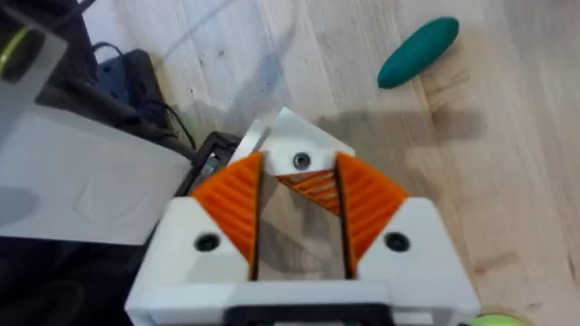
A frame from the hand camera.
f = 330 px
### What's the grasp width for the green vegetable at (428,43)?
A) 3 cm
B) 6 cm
A

